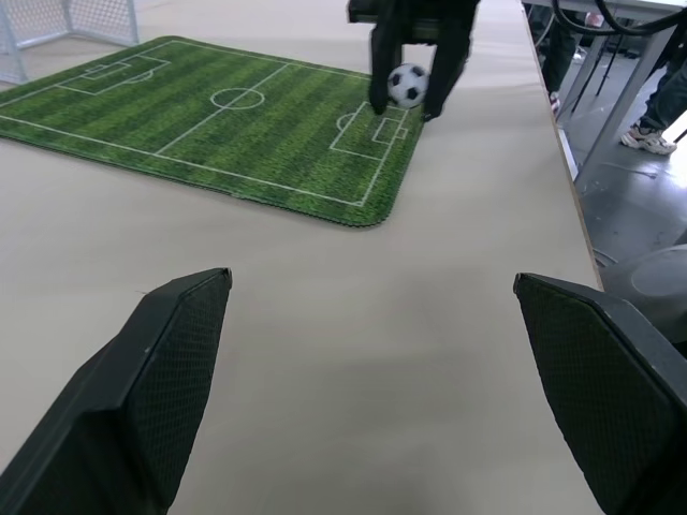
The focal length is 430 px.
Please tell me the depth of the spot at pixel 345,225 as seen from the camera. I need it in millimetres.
The depth is 174 mm.
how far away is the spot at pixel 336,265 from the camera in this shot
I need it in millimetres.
Approximately 155 mm.
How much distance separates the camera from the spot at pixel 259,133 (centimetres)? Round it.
Close to 23 cm.
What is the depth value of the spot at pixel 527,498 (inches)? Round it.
4 in from the camera.
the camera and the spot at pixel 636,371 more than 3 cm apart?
yes
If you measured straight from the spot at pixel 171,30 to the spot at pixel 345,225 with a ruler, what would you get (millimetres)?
Somewhere around 320 mm.
